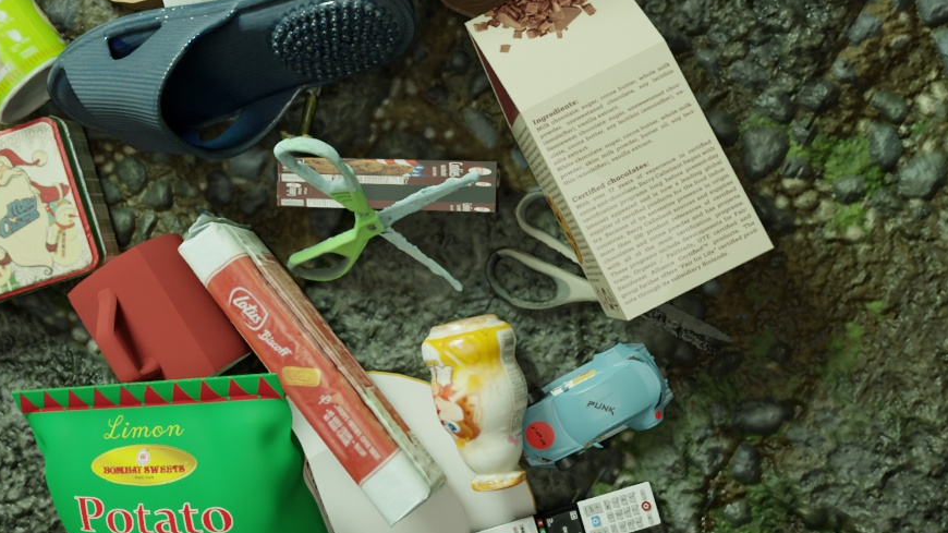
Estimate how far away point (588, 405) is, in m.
0.639
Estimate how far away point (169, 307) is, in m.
0.617
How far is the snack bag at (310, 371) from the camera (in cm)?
64.4
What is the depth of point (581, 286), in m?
0.649
